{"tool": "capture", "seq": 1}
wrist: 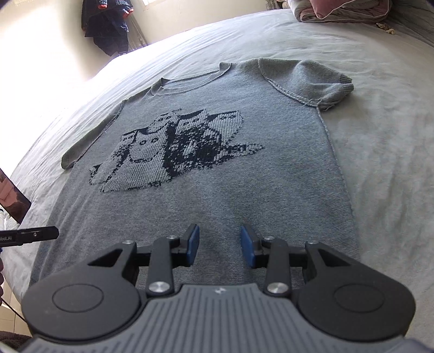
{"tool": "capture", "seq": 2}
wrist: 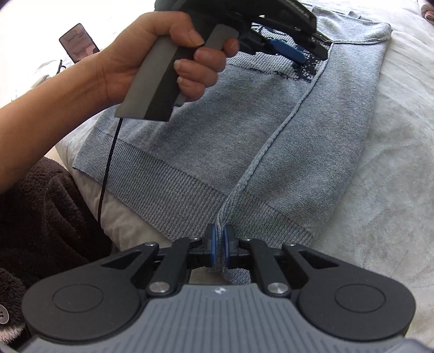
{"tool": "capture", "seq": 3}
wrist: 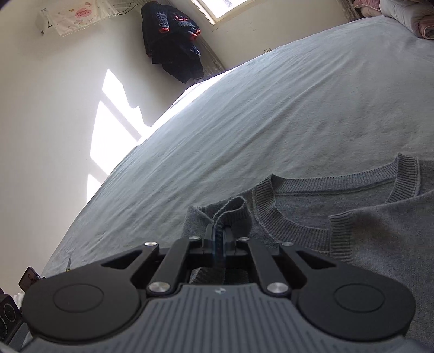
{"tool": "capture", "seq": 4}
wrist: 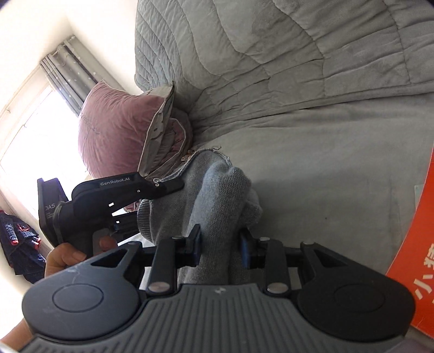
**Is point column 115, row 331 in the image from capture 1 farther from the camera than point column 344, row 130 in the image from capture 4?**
no

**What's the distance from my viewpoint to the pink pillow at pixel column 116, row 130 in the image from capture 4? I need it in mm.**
565

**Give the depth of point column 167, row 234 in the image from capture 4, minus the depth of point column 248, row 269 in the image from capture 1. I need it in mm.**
32

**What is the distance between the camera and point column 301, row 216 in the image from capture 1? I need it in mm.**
157

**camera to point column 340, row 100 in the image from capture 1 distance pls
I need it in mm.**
226

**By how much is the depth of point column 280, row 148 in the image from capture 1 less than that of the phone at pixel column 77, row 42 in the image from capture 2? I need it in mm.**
108

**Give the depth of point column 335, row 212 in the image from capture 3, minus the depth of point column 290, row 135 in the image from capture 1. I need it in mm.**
-52

